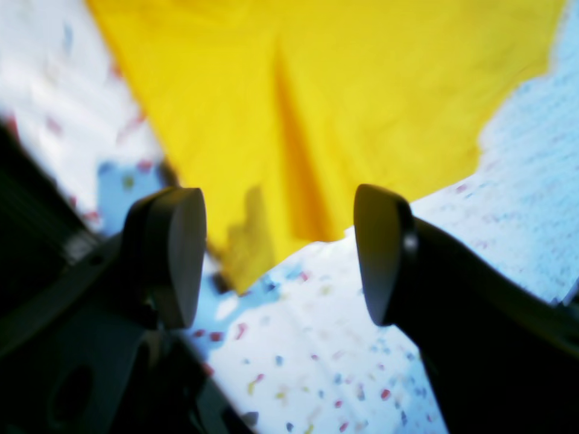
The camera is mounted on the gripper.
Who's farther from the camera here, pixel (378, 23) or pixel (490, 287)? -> pixel (378, 23)
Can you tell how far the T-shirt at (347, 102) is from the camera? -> 28.3 centimetres
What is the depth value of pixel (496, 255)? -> 42.6 centimetres
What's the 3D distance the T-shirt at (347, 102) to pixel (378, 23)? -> 8.2 centimetres
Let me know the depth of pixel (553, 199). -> 49.1 centimetres
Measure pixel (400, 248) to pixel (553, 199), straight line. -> 54.2 centimetres
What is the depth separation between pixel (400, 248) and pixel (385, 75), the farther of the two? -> 22.3 centimetres
